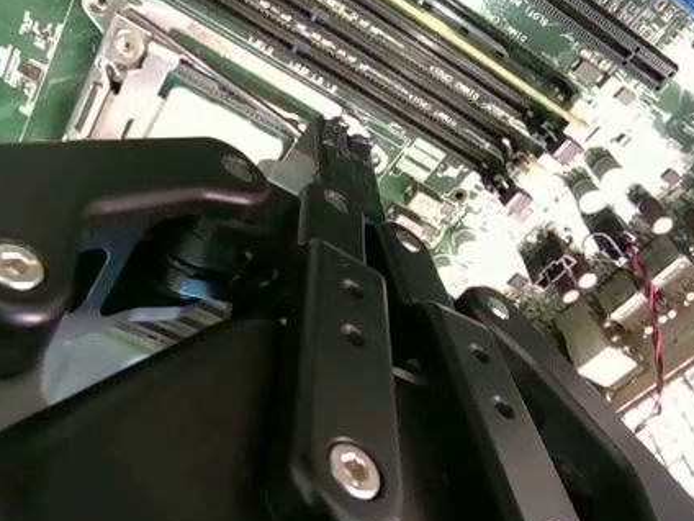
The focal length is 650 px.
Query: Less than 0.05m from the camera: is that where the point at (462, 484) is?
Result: No
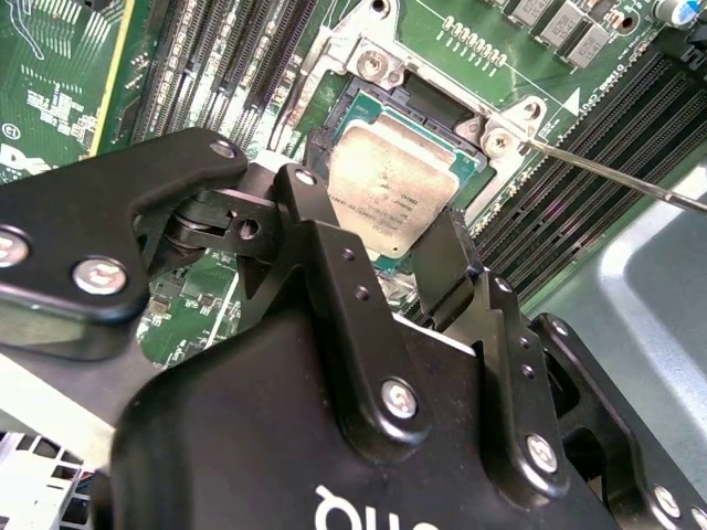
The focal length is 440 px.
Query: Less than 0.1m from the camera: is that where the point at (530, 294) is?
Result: No
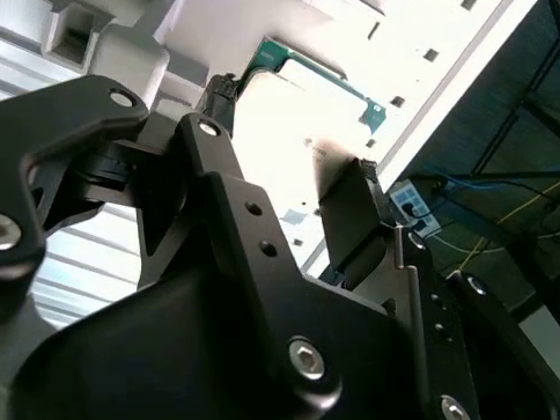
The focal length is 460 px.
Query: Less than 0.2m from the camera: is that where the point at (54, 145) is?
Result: Yes
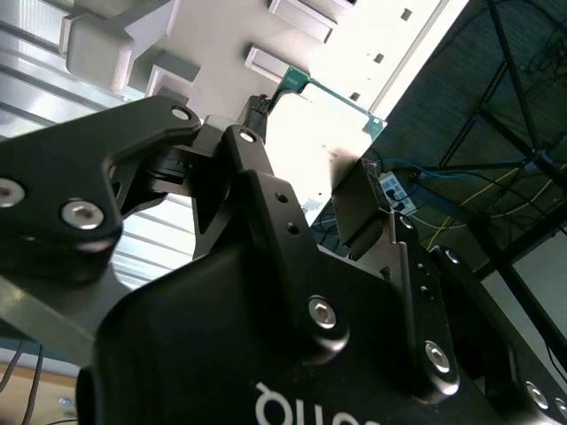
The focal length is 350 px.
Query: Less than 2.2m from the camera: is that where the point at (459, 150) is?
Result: Yes
